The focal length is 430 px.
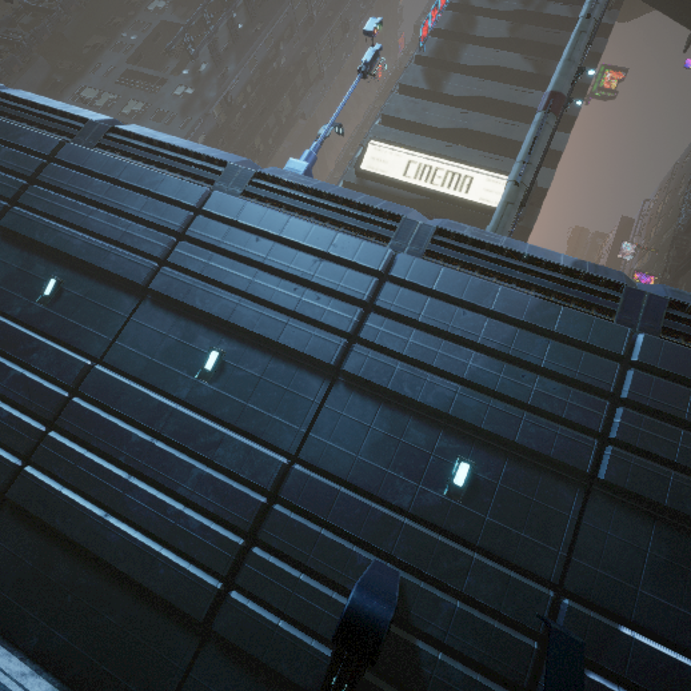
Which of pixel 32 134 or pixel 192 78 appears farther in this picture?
pixel 192 78

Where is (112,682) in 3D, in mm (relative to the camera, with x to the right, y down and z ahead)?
(-4701, 6816, 8633)

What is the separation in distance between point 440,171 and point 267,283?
18622 millimetres

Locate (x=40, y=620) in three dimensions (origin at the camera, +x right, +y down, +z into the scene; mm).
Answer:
(-6558, 5938, 9252)

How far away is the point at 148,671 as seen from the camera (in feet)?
28.3

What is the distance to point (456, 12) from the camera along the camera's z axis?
1254 inches

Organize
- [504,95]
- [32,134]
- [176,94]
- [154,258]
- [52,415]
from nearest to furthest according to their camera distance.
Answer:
[52,415] → [154,258] → [32,134] → [504,95] → [176,94]

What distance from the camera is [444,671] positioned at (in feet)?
25.5

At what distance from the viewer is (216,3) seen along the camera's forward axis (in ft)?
133

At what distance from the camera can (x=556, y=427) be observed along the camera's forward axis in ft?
29.8

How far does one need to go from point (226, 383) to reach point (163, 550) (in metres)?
3.91

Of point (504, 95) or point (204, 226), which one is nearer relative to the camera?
point (204, 226)

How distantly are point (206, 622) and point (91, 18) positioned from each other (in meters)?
52.8

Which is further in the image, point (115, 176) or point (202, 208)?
point (115, 176)

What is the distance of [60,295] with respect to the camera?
40.9 feet

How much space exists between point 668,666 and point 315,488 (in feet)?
23.4

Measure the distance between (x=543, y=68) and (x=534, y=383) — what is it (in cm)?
2875

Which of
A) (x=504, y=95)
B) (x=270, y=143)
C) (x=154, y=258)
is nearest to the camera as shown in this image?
(x=154, y=258)

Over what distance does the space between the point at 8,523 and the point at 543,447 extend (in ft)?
40.6

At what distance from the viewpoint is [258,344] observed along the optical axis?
11024 mm

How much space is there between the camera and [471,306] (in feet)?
34.4

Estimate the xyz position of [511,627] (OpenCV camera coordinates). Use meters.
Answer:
(3.20, 5.42, 8.05)

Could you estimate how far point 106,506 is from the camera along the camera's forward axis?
32.2 feet
